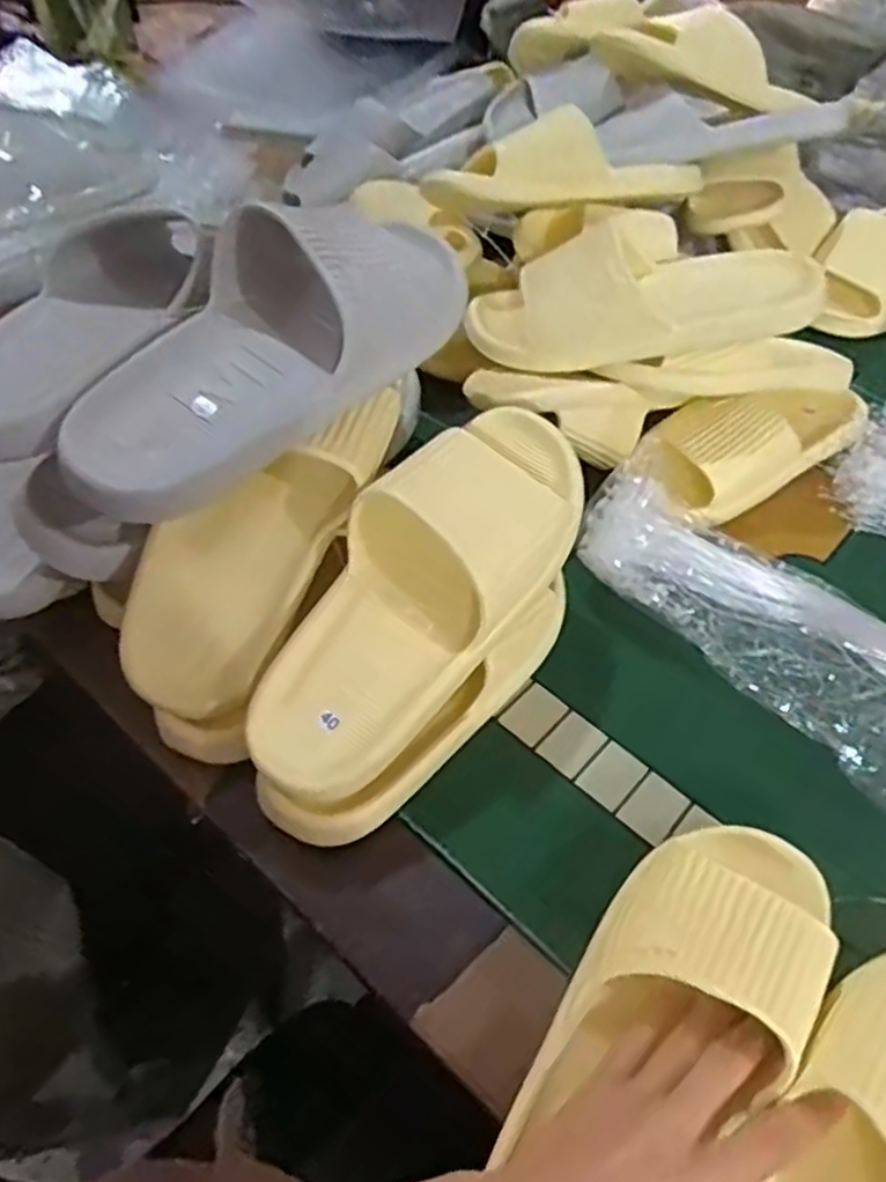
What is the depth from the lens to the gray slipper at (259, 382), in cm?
45.0
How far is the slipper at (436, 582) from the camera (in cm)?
44.8
